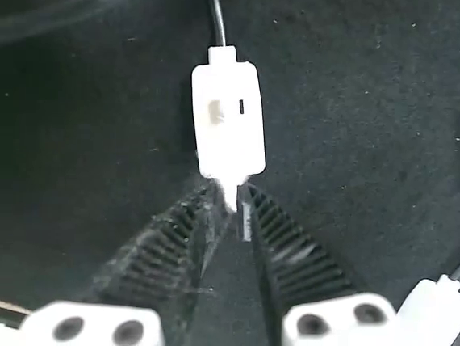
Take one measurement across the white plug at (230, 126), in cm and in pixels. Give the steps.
Actual size ≈ 2.9 cm
Endpoints: (195, 129), (263, 124)
Size in the image = sqrt((263 - 195)^2 + (129 - 124)^2) = 68 px
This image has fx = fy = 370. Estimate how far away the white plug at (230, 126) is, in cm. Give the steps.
Distance from the camera = focal length * actual size / size in the image = 370 * 2.9 / 68 = 15.8 cm
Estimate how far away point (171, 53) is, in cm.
16.3
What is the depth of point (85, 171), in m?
0.176
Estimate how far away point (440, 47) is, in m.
0.177
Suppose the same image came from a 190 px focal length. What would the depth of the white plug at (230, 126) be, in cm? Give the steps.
Distance from the camera = focal length * actual size / size in the image = 190 * 2.9 / 68 = 8.1 cm
